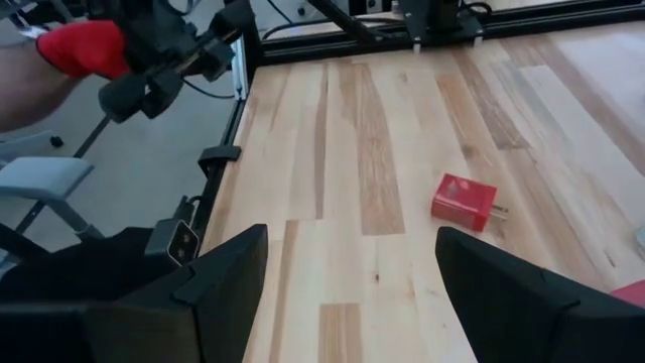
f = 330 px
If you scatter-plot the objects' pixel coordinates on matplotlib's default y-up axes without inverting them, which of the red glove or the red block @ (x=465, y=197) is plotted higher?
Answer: the red block
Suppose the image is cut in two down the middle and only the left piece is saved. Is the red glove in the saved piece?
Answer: yes
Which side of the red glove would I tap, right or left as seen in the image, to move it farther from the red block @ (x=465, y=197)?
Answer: right
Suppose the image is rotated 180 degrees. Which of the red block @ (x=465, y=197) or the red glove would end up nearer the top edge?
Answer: the red block
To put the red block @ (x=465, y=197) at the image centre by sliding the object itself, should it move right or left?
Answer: left
